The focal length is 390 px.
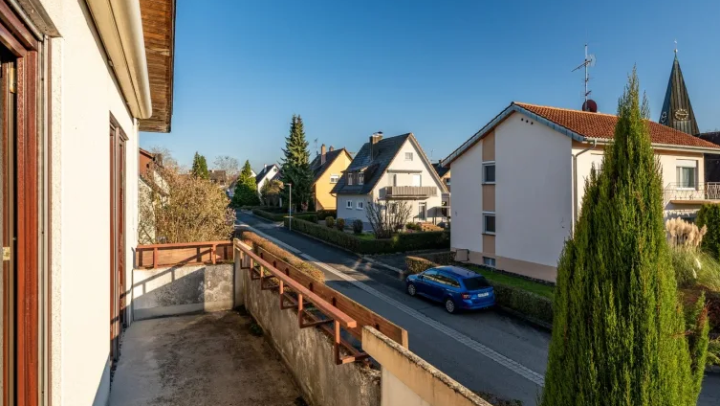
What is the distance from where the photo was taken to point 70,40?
2820 millimetres

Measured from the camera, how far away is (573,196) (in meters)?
14.2

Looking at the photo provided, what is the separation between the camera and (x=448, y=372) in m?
9.09

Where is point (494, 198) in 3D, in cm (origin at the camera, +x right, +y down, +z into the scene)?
(608, -20, 1773)

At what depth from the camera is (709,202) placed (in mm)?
15564

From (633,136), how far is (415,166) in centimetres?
3047

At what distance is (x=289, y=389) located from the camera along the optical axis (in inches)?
247

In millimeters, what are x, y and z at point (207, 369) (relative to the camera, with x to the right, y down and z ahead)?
(-2594, 2828, 6856)

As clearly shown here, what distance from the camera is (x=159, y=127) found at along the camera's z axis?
12.1 metres

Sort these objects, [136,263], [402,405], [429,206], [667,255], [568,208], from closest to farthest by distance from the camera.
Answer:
[667,255] → [402,405] → [136,263] → [568,208] → [429,206]

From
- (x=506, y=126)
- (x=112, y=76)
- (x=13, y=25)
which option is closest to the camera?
(x=13, y=25)

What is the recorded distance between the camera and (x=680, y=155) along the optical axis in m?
17.2

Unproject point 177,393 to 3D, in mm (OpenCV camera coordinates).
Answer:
(-2755, 2861, 6077)

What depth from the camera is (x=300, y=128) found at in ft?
138

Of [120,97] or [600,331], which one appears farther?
[120,97]

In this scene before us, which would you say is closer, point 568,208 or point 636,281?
point 636,281

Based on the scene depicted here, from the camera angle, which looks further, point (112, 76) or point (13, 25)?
point (112, 76)

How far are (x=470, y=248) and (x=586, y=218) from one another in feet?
56.6

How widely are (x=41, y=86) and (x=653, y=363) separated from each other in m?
3.81

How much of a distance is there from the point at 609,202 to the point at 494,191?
52.4 feet

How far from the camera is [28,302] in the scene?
221cm

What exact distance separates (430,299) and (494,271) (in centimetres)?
498

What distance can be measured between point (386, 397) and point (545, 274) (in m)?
13.6
